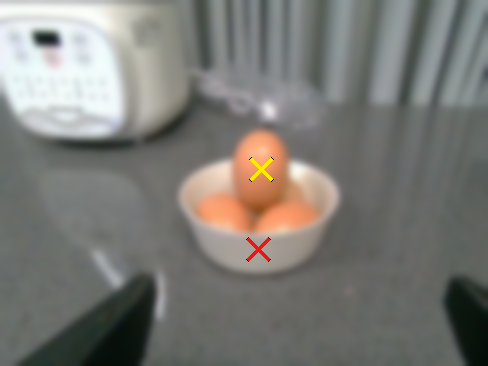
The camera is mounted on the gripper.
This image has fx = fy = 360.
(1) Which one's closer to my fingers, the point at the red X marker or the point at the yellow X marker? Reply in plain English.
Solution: That would be the point at the red X marker.
